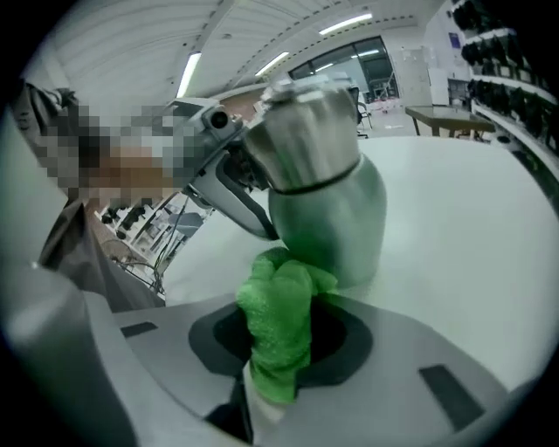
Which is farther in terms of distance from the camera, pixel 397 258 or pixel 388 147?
pixel 388 147

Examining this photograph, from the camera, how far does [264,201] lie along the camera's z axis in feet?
1.004

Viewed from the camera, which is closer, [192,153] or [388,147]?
[192,153]

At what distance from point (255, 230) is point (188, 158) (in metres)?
0.098

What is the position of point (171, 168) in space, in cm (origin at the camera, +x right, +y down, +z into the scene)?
(-10.8, -5.3, 9.9)

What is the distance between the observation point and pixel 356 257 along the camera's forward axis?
0.089m

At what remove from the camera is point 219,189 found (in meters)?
0.105

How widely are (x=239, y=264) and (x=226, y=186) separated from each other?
0.134m

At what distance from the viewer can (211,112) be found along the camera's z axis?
0.322ft

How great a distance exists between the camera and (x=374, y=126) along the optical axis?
2.333 m

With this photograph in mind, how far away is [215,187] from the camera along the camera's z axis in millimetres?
106

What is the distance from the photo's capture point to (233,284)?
17.5 cm

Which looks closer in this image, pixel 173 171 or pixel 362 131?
pixel 173 171

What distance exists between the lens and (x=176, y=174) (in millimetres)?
105

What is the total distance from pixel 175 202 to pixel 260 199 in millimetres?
2066

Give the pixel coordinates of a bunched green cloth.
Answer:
(278, 319)

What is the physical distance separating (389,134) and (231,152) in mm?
3123

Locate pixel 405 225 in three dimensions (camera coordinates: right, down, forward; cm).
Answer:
(13.7, 0.2, 11.6)
